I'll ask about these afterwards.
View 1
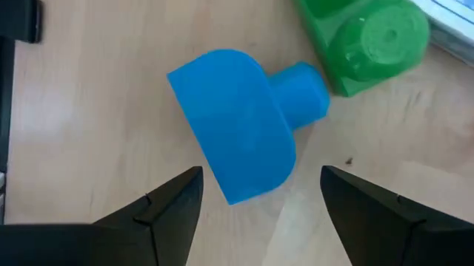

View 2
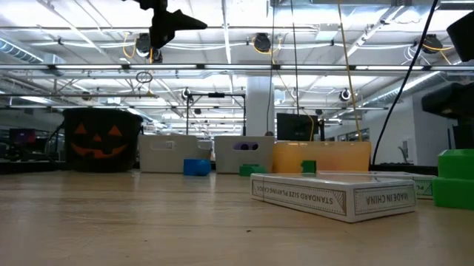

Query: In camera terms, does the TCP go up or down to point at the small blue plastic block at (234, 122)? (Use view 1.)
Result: up
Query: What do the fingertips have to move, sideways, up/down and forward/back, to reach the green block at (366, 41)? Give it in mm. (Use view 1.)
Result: right 34, up 57 and back 8
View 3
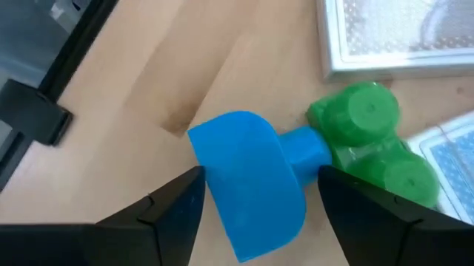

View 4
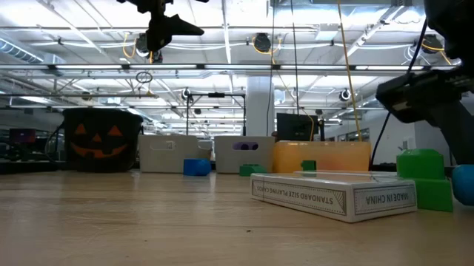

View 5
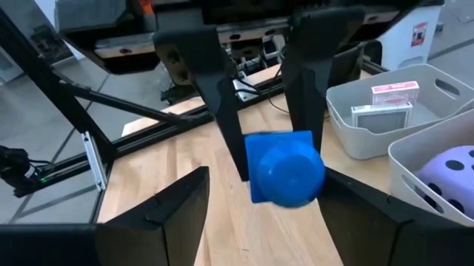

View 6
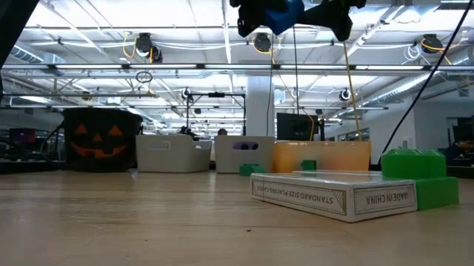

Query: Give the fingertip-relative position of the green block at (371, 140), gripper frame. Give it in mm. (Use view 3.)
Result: right 46, up 18 and back 2
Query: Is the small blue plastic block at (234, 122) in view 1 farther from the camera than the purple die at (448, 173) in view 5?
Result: No.
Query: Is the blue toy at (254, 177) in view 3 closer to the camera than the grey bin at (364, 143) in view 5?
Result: Yes.
